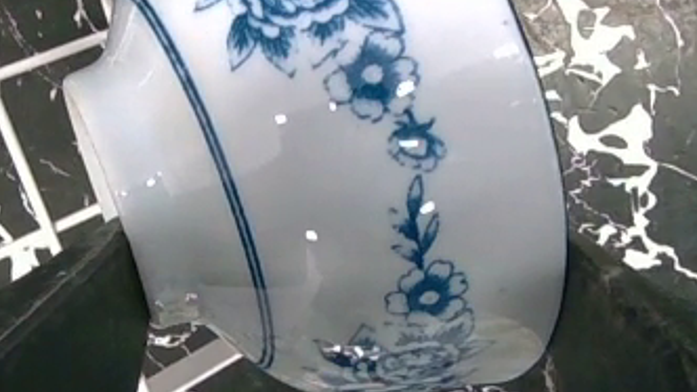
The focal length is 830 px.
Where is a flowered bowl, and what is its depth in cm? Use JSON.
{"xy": [311, 112], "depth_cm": 11.3}
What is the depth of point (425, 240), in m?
0.12
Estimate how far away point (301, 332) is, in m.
0.13
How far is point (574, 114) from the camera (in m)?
0.27
